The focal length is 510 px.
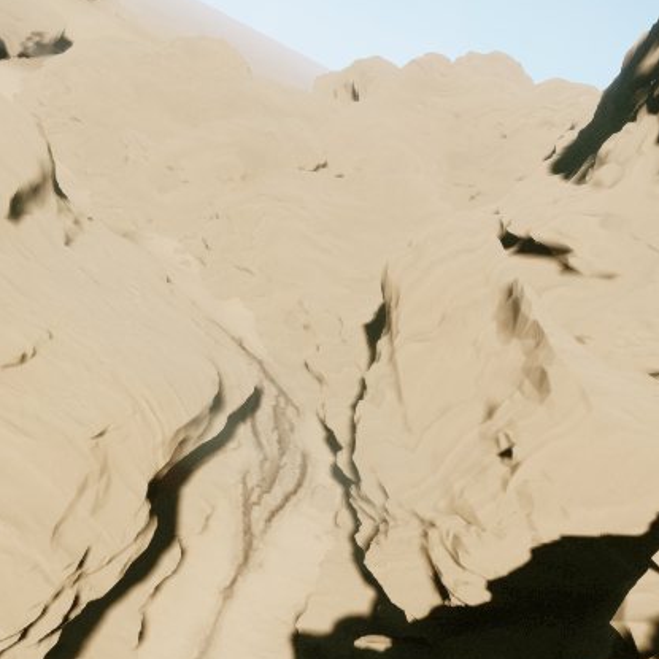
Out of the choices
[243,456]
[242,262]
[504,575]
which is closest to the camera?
[504,575]

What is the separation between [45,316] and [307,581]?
1870cm

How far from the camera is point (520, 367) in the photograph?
20.0m

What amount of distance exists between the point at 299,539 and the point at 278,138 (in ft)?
116

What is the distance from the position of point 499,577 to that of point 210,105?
164ft

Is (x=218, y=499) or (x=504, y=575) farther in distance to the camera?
(x=218, y=499)

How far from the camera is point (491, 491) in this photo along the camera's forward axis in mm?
18459

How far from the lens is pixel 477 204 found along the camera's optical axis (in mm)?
52410

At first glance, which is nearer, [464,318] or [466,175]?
[464,318]

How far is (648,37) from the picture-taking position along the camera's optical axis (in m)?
22.1

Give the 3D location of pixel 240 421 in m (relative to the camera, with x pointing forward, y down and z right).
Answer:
(32.40, 5.97, -5.61)

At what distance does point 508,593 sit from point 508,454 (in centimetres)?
495

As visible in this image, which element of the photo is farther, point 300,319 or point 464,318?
point 300,319

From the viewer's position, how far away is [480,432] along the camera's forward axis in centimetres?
2040

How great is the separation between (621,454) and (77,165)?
55.2m

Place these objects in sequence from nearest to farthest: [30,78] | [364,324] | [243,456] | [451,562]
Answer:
[451,562] < [243,456] < [364,324] < [30,78]

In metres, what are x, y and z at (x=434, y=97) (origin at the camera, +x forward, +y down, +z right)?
(55.72, -24.39, 11.29)

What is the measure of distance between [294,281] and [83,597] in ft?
91.2

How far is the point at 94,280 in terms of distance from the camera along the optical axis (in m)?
27.1

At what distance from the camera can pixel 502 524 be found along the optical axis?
57.7 ft

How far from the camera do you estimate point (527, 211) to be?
2320cm

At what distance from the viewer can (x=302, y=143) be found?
4962cm

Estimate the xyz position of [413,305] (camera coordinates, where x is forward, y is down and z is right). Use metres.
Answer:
(24.75, -1.09, 4.16)
